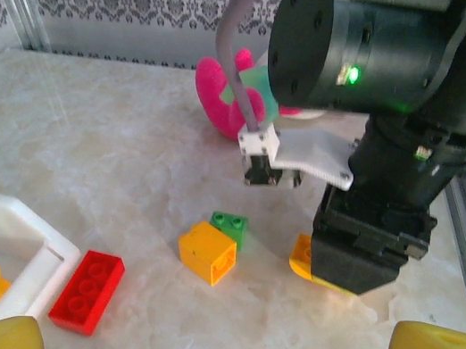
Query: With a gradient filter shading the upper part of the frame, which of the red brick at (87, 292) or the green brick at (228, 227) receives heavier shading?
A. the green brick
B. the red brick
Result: A
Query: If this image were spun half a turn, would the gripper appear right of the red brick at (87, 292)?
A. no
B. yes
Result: A
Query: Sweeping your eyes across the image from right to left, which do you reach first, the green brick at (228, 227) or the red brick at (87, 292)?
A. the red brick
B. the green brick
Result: B
